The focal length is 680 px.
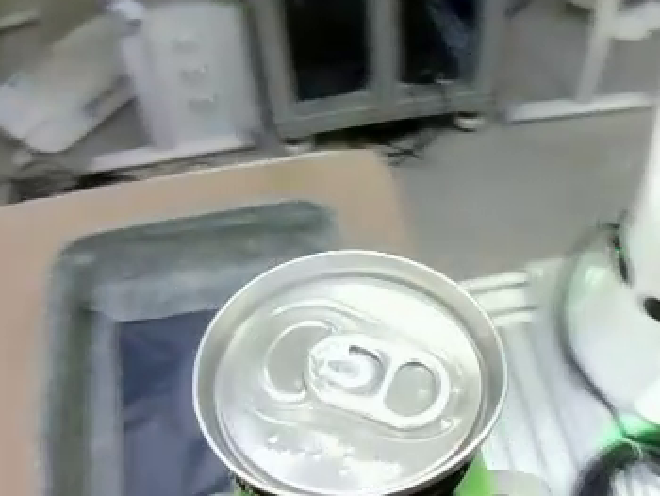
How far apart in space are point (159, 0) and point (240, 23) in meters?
0.208

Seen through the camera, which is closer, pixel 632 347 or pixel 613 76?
pixel 632 347

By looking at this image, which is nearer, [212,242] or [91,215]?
[212,242]

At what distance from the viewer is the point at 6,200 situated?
1.803m

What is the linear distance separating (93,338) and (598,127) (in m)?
1.730

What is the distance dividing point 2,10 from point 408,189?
72.02 inches

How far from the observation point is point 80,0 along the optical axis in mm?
2400

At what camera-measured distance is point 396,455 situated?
10.4 centimetres

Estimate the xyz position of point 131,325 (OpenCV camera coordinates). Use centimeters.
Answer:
(-16.3, 6.3, 54.1)

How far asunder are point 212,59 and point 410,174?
1.958 ft

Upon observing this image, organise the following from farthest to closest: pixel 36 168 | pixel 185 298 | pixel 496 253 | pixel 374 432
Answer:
pixel 36 168 > pixel 496 253 > pixel 185 298 > pixel 374 432

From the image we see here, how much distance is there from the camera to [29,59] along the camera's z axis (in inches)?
86.35

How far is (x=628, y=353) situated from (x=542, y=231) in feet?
3.731

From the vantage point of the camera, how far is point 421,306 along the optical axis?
118 mm

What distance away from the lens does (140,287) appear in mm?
536

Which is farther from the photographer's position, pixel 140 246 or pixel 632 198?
pixel 632 198

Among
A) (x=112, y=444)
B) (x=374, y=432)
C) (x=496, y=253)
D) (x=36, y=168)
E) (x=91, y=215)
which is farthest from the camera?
(x=36, y=168)

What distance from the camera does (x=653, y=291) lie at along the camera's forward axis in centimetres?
50.6

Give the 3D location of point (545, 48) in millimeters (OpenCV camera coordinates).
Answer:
(699, -651, 2084)

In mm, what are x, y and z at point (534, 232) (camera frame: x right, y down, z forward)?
(512, -39, 1661)

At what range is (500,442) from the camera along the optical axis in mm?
610

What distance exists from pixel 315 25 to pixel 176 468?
4.912 feet

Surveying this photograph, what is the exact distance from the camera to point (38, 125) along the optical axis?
191.8 centimetres
